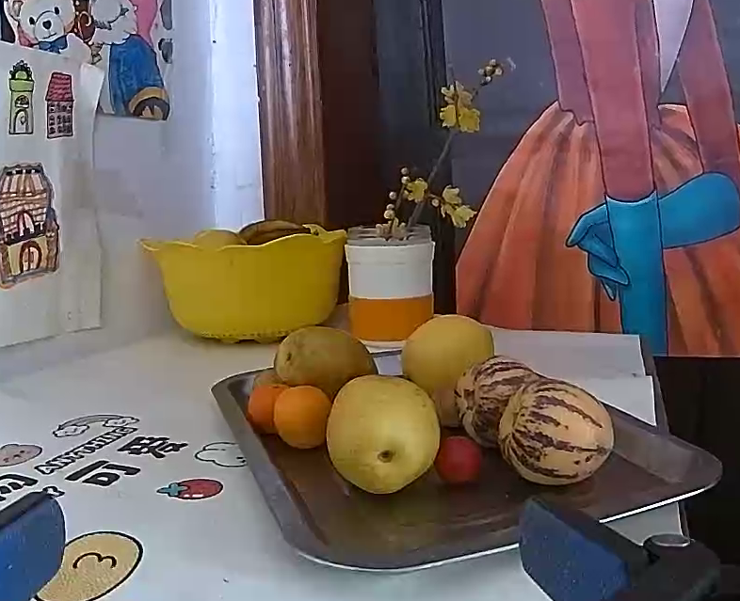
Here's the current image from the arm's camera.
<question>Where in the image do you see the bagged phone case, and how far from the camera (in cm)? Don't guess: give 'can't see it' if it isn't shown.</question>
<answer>can't see it</answer>
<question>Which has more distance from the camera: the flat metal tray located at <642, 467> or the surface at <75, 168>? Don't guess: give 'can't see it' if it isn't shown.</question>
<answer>surface at <75, 168></answer>
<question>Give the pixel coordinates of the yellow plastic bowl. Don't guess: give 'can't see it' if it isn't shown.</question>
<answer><247, 284></answer>
